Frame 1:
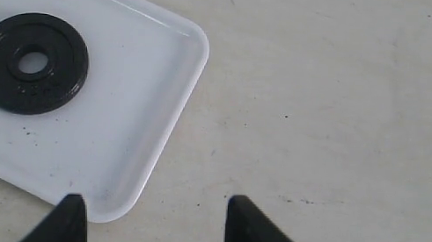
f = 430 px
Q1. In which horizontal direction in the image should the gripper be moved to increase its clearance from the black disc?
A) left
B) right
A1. B

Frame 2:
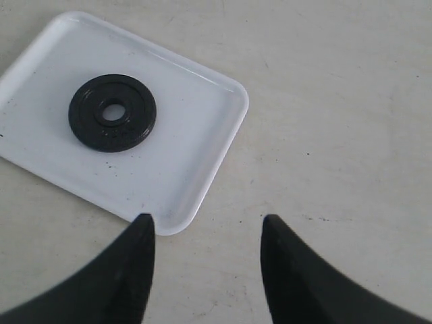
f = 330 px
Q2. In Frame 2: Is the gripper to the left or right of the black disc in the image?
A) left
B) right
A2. B

